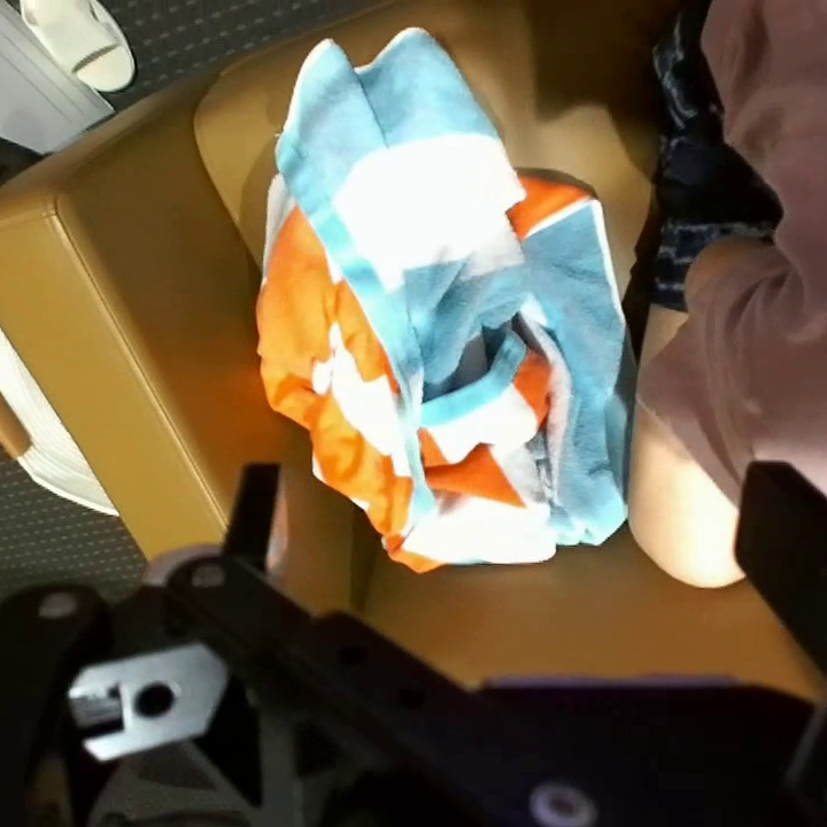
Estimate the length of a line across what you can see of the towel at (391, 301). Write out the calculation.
True span ≈ 32.2 cm
Edge pixels: (257, 312), (615, 284)
Apparent span = √((615 − 257)² + (312 − 284)²) = 359 px
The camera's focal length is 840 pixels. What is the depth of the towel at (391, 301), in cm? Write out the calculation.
Depth = focal length × true span ÷ apparent span = 840 × 32.2 ÷ 359 = 75.3 cm
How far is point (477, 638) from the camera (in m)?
0.832
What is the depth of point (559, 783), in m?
0.070
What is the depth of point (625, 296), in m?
0.779
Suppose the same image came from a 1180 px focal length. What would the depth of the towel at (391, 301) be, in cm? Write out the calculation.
Depth = focal length × true span ÷ apparent span = 1180 × 32.2 ÷ 359 = 105.8 cm
